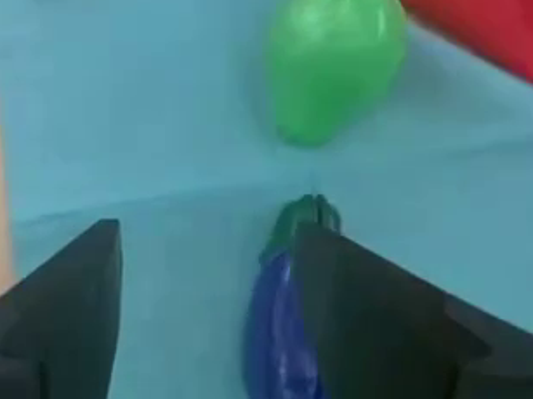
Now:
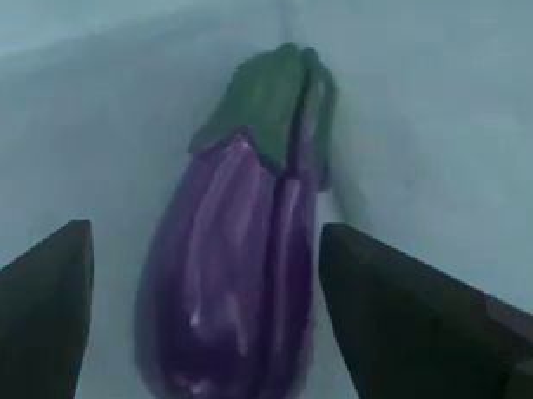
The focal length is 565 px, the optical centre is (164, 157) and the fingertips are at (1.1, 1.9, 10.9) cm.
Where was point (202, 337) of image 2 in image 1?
[287, 378]
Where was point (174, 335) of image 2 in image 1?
[270, 378]
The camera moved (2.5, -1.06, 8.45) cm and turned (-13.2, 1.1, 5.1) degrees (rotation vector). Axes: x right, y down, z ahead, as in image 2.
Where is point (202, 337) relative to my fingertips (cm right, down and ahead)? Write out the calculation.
In image 1: (287, 378)
Lens distortion: small
With the camera's turn undone = (287, 378) rotated by (13.2, -1.1, -5.1) degrees = (281, 227)
Shift in y = 227 - 337 = -110 px
Pixels from centre = 227 - 157 = 70 px
Depth = (focal length × move down - pixels from centre × move ahead) / shift = (565 × (-1.06) - 70 × 8.45) / (-110) = (-598.9 - 591.5) / (-110) = -1190.4 / (-110) = 10.8 cm
Right of the camera = (x - centre x) × depth / focal length = (202 - 164) × 10.8 / 565 = 0.7 cm
Down from the camera = (y - centre y) × depth / focal length = (337 - 157) × 10.8 / 565 = 3.4 cm
From the fingertips = (right, down, depth) - fingertips = (0.7, 3.4, 10.8) - (1.1, 1.9, 10.9) = (-0.4, 1.5, -0.1) cm
Would closing now pinch that exact spot? maybe
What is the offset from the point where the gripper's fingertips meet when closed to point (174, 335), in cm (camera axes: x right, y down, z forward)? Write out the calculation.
In image 1: (270, 378)
Lens distortion: small
With the camera's turn undone = (270, 378) rotated by (13.2, -1.1, -5.1) degrees = (265, 229)
Shift in y = 229 - 335 = -106 px
Pixels from centre = 229 - 157 = 72 px
Depth = (focal length × move down - pixels from centre × move ahead) / shift = (565 × (-1.06) - 72 × 8.45) / (-106) = (-598.9 - 608.4) / (-106) = -1207.3 / (-106) = 11.4 cm
Right of the camera = (x - centre x) × depth / focal length = (174 - 164) × 11.4 / 565 = 0.2 cm
Down from the camera = (y - centre y) × depth / focal length = (335 - 157) × 11.4 / 565 = 3.6 cm
From the fingertips = (right, down, depth) - fingertips = (0.2, 3.6, 11.4) - (1.1, 1.9, 10.9) = (-0.9, 1.7, 0.5) cm
Would closing now pinch that exact spot? no
